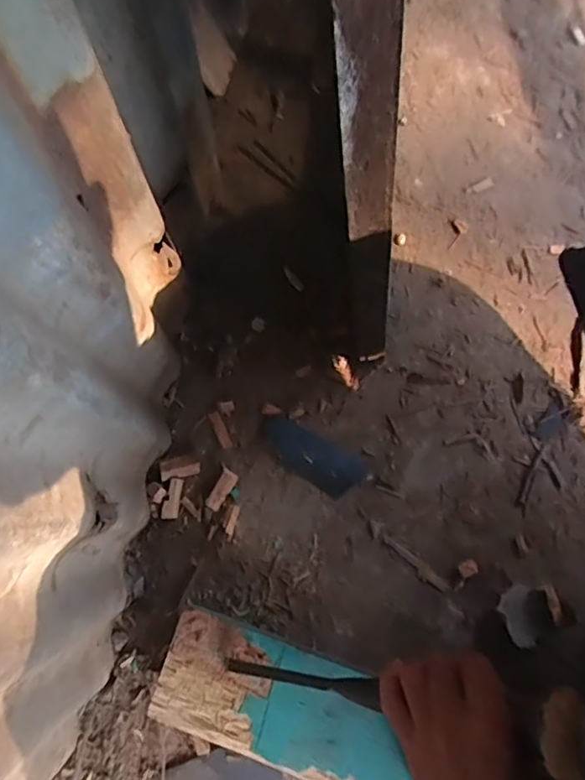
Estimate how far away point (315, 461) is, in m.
0.596
